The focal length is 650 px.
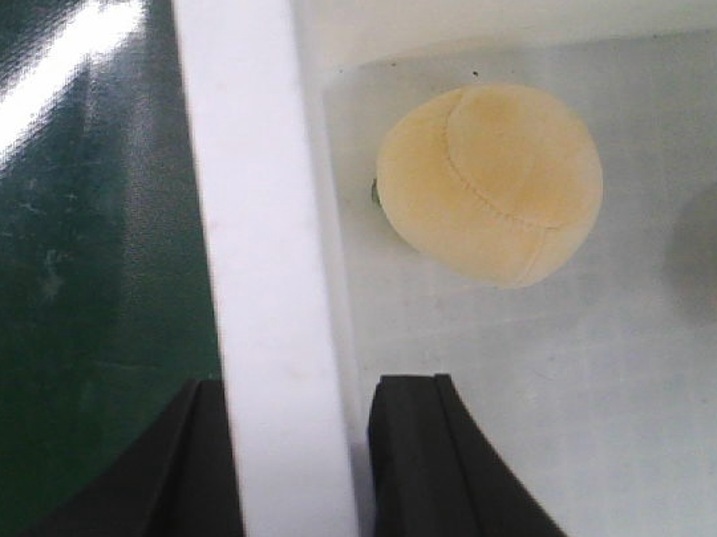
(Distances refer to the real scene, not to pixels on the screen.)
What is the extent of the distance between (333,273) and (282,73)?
2.9 cm

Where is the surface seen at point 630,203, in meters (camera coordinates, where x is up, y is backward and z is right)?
(0.032, -0.326, 0.131)

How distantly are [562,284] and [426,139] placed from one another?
120mm

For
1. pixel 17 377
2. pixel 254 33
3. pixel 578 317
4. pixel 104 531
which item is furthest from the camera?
pixel 578 317

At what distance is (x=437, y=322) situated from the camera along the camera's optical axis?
30.4 cm

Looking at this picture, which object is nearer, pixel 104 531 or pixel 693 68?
pixel 104 531

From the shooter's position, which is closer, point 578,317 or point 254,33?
point 254,33

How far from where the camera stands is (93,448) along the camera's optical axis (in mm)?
286

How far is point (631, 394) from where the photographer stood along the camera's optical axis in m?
0.33

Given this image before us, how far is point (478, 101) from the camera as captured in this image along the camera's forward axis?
9.55 inches

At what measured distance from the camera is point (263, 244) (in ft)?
0.30

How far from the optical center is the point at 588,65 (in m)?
0.32

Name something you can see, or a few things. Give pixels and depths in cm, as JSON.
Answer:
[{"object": "cream ball", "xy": [493, 180], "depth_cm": 23.6}]

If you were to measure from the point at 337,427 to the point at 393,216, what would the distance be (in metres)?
0.17

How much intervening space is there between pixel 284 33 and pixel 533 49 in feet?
0.81

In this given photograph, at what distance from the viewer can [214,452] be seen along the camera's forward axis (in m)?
0.09

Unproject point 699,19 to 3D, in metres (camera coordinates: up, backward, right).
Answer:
(0.115, -0.310, 0.156)

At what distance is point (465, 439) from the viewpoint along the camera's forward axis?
9.4 centimetres
